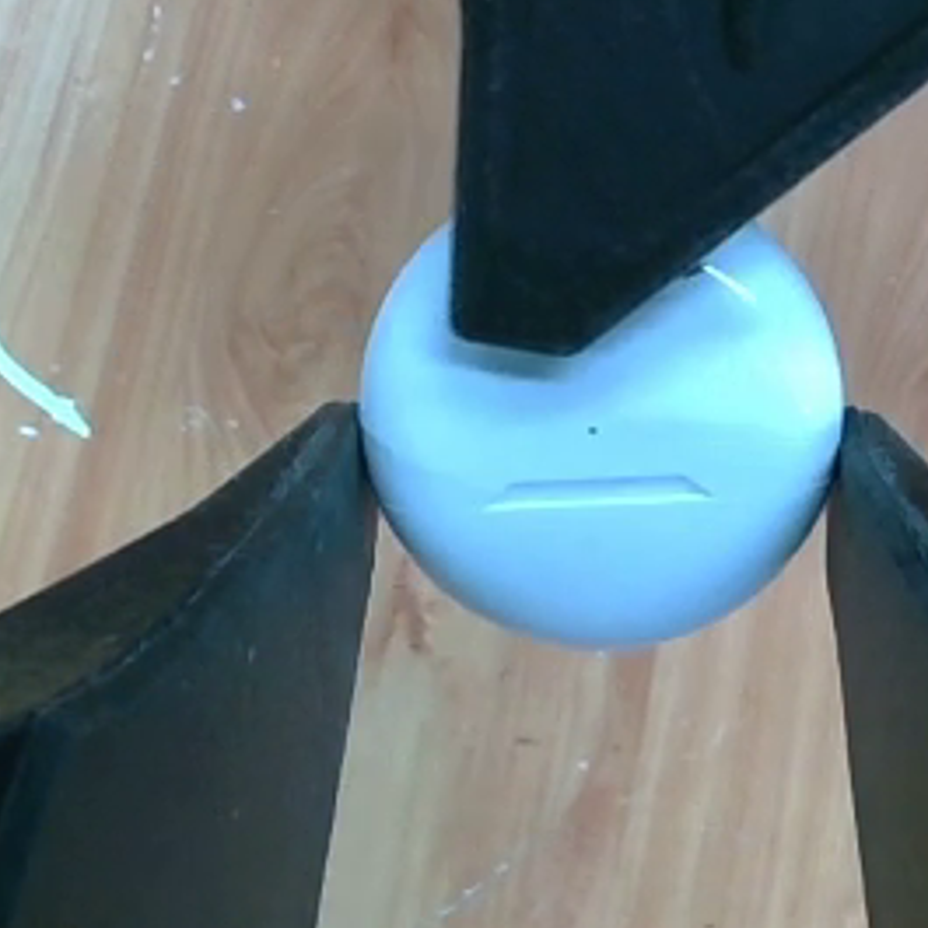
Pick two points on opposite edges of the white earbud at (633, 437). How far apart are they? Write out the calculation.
Actual size ≈ 4.6 cm
Opposite edges: (365, 437), (838, 437)
Size in the image = 838 - 365 = 473 px
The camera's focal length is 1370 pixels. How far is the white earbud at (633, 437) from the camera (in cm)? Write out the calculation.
Distance from the camera = focal length × actual size / size in the image = 1370 × 4.6 / 473 = 13.3 cm
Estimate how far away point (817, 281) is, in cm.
38.1
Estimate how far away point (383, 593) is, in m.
0.32
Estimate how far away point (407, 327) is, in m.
0.13
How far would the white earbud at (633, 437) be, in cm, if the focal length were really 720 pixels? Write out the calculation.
Distance from the camera = focal length × actual size / size in the image = 720 × 4.6 / 473 = 7.0 cm
